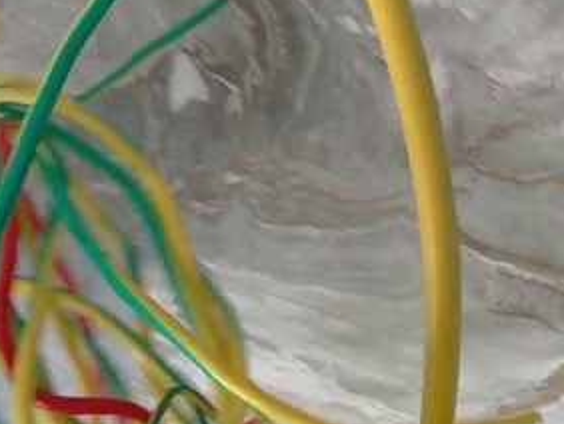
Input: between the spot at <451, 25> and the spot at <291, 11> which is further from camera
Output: The spot at <291, 11>
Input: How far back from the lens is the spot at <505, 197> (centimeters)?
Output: 15.9 cm
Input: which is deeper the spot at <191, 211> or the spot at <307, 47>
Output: The spot at <191, 211>
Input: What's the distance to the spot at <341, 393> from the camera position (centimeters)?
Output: 20.8 cm
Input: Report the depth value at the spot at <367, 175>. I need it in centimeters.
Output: 19.2 cm
